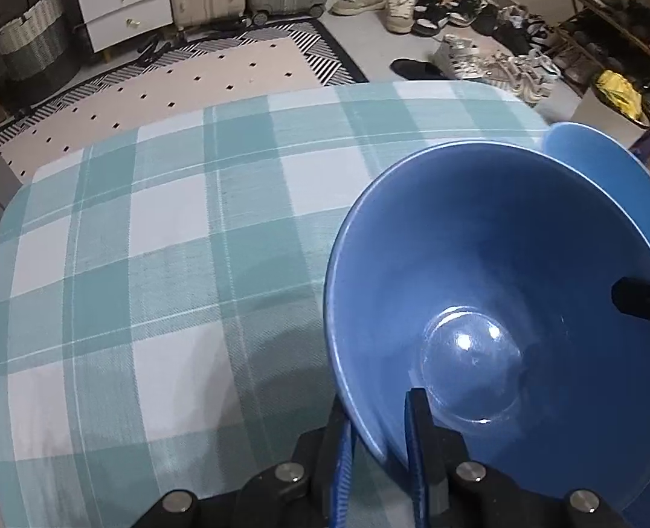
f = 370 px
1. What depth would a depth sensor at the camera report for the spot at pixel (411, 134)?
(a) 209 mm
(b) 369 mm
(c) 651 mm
(b) 369 mm
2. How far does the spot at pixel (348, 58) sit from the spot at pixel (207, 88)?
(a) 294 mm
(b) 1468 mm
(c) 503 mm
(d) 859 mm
(c) 503 mm
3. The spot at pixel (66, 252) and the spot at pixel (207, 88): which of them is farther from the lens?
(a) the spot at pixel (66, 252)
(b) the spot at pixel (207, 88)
(b) the spot at pixel (207, 88)
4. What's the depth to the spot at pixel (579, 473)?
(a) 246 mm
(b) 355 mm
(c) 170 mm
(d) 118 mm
(d) 118 mm
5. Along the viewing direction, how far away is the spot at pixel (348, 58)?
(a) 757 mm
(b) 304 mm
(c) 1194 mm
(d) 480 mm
(c) 1194 mm
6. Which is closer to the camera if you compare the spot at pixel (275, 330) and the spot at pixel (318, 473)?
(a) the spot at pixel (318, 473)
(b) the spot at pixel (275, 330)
(a) the spot at pixel (318, 473)
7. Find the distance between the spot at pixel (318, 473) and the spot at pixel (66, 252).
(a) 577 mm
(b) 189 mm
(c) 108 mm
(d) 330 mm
(d) 330 mm
